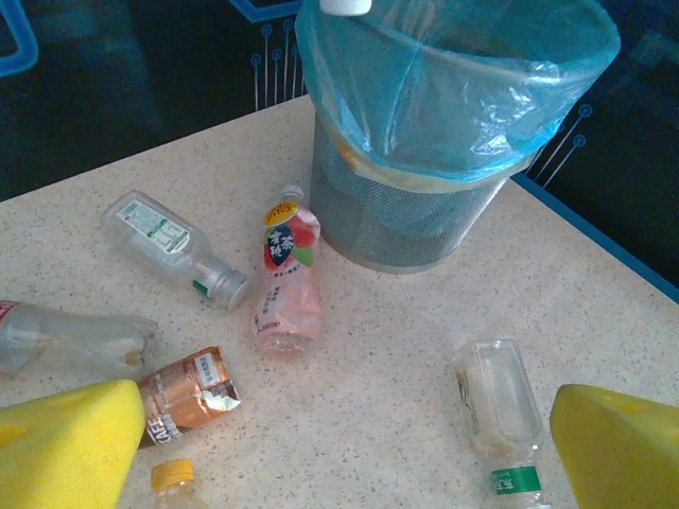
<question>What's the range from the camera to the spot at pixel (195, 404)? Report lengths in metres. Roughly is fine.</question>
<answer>~0.34 metres.</answer>
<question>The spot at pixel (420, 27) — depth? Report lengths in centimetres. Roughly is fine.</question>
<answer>~46 centimetres.</answer>
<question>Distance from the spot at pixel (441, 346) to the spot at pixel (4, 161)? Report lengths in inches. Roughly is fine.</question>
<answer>~21 inches.</answer>
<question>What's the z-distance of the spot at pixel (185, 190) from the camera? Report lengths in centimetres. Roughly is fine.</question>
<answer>~54 centimetres.</answer>
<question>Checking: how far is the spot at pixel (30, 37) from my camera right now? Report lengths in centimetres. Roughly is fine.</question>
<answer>~40 centimetres.</answer>
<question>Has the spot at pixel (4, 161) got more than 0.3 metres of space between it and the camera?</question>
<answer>Yes.</answer>
